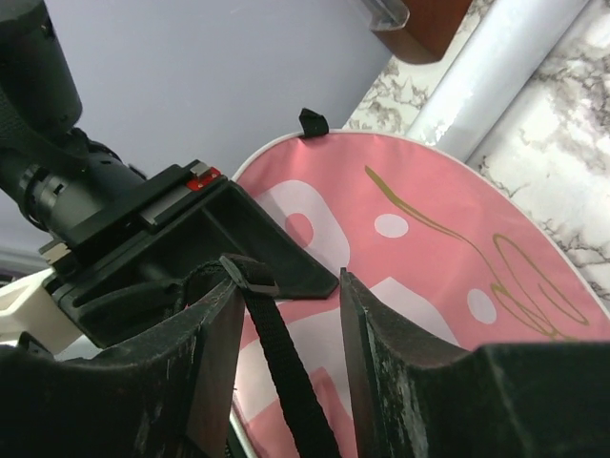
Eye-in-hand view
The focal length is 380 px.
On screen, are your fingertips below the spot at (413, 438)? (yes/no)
no
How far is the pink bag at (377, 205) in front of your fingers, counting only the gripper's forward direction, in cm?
8.0 centimetres
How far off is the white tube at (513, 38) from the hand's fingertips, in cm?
31.1 centimetres
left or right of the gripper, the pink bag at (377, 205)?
right
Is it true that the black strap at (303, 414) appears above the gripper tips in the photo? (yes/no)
no
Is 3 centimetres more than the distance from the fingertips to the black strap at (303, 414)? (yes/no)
no
